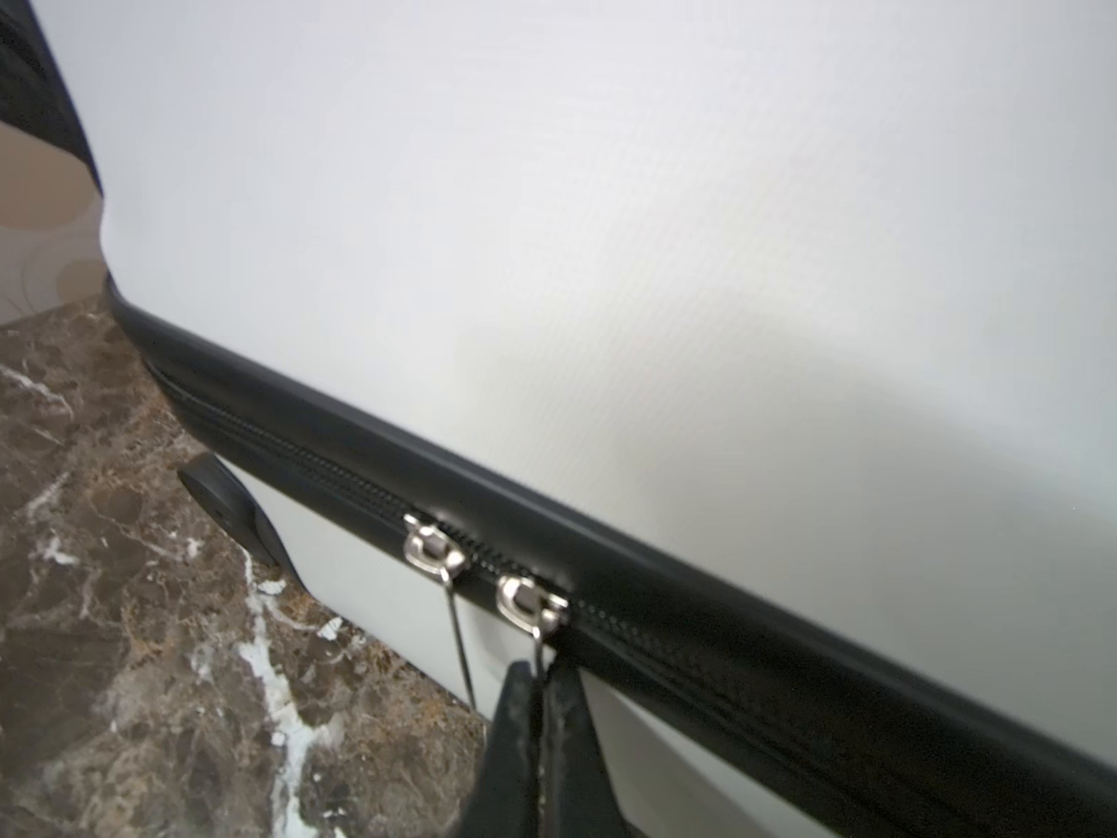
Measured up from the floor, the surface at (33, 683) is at 0.0 cm.
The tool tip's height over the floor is 9.9 cm.
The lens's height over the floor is 20.0 cm.
